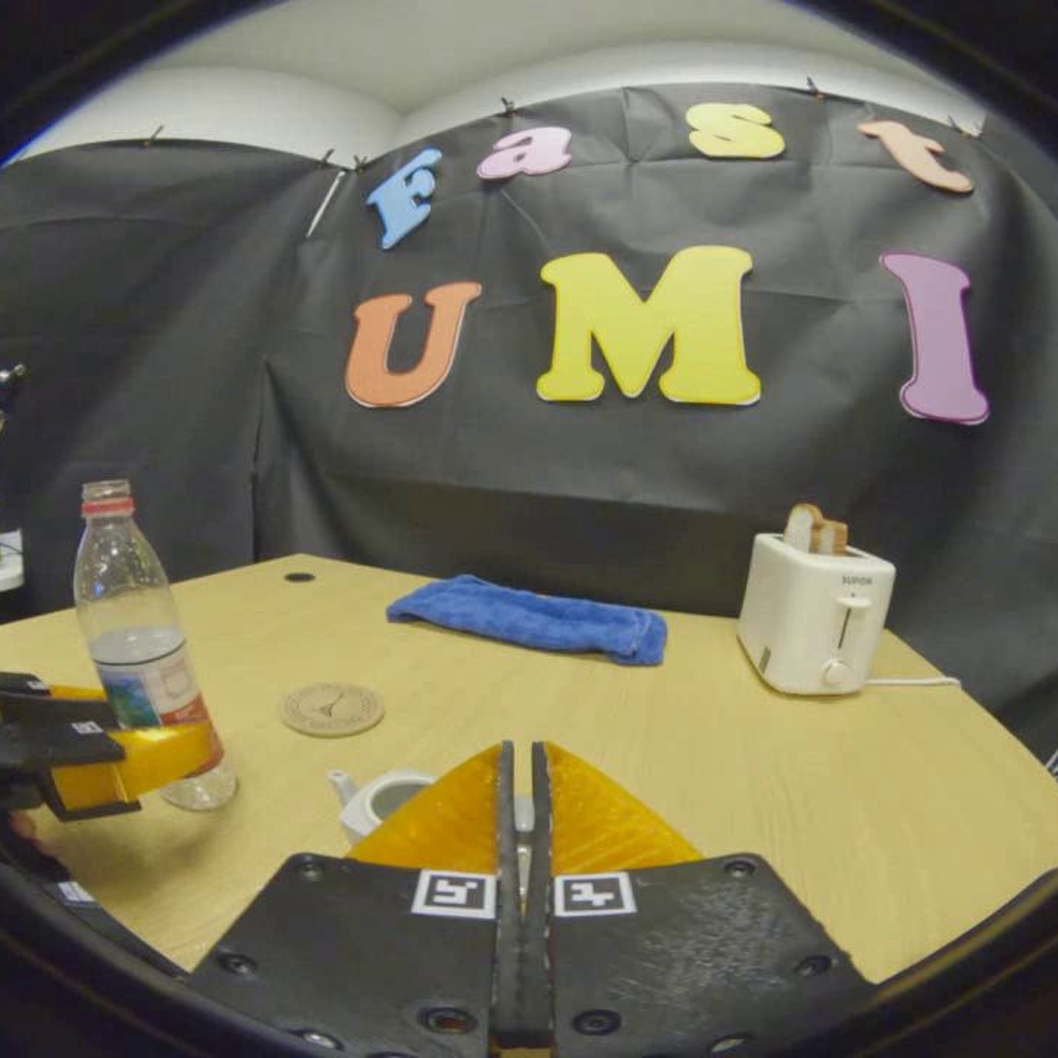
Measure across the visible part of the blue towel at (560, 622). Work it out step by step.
Physical span ≈ 33.3 cm
Opposite edges: (410, 593), (665, 643)
Span in the image = sqrt((665 - 410)^2 + (643 - 593)^2) = 260 px
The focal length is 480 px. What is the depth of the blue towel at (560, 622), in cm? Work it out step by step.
Depth = focal length * physical span / span in the image = 480 * 33.3 / 260 = 61.5 cm
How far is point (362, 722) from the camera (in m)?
0.34
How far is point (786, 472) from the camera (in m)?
0.55
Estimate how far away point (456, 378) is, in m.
0.80
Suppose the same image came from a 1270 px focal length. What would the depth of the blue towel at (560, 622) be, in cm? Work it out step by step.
Depth = focal length * physical span / span in the image = 1270 * 33.3 / 260 = 162.7 cm
